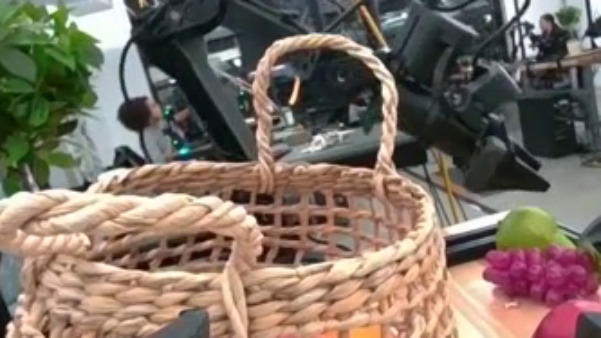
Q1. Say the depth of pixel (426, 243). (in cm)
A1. 29.3 cm.

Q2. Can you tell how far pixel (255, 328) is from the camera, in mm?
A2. 240 mm.

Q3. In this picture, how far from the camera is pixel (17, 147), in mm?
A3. 590 mm.

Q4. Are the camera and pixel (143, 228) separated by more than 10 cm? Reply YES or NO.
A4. YES.

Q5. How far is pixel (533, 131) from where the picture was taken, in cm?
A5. 506.1 cm.

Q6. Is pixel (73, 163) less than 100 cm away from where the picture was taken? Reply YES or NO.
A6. YES.

